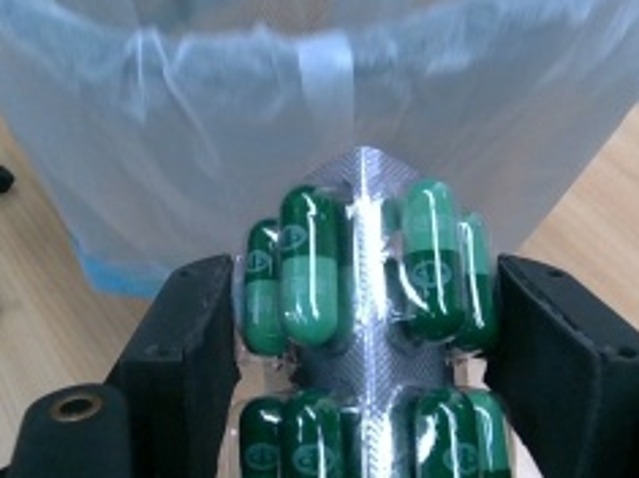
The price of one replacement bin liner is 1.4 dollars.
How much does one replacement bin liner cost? One replacement bin liner costs 1.4 dollars.
Depth of the translucent bag at (281, 93) from the viewer, in millimeters? About 130 mm.
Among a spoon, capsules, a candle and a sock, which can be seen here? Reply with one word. Capsules
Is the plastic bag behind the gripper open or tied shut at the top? Open at the top
please estimate depth for the point at (379, 234)
[millimeters] About 91 mm.
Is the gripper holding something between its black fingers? Yes, it is holding a blister pack between its fingers.
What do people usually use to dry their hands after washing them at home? A towel
